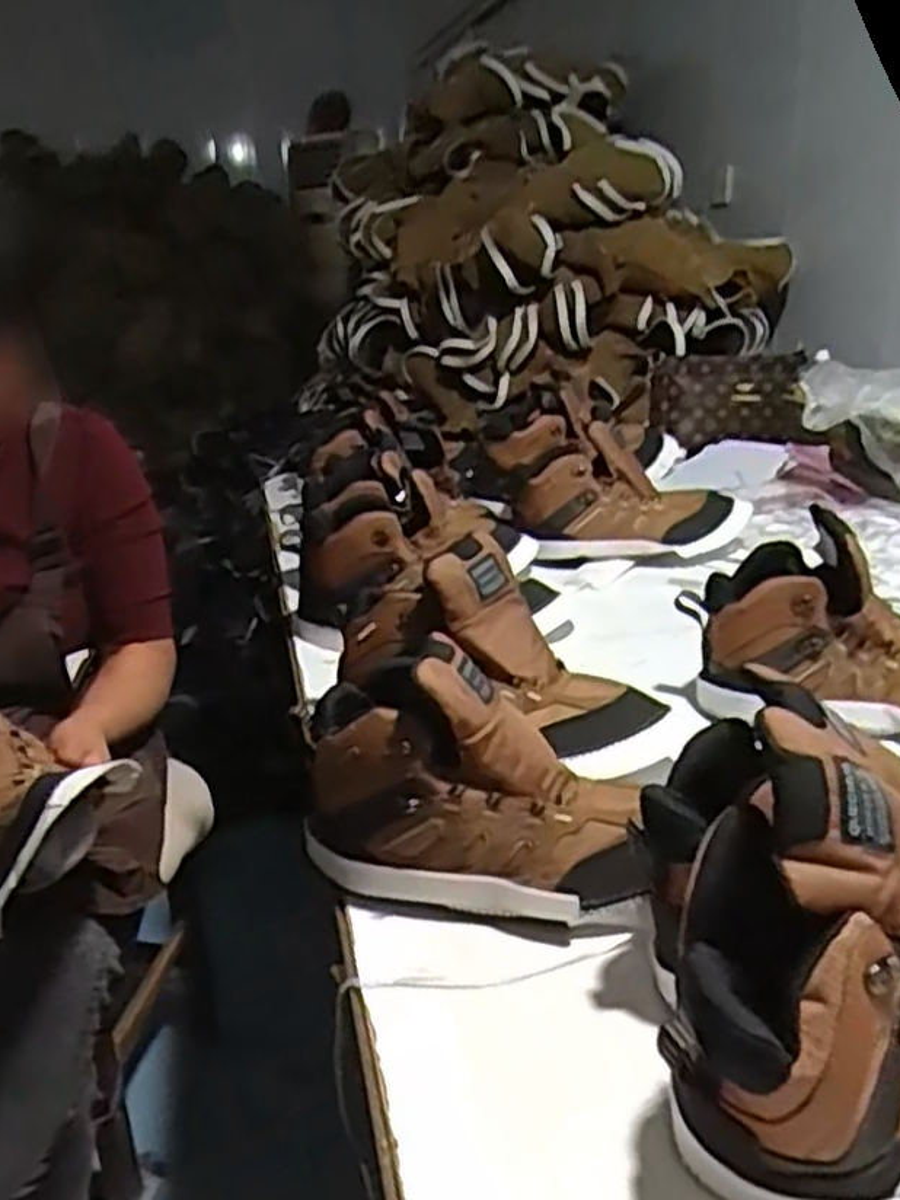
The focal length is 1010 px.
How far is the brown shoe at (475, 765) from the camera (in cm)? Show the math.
Edge pixels: (311, 788), (640, 788)
True span across the line of sight ≈ 21.2 cm
Span in pixels = 640 - 311 = 329 px
Depth = focal length × true span / span in pixels = 1010 × 21.2 / 329 = 65.1 cm
